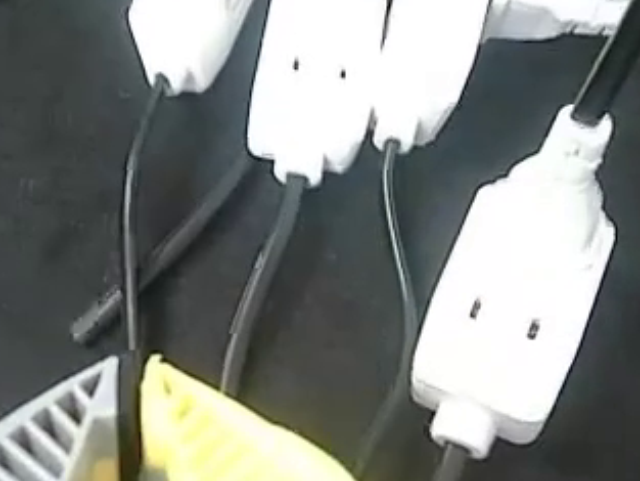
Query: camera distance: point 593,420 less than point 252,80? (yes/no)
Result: Yes
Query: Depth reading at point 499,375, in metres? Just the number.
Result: 0.192
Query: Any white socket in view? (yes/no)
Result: Yes
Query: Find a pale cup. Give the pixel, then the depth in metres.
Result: Not in view
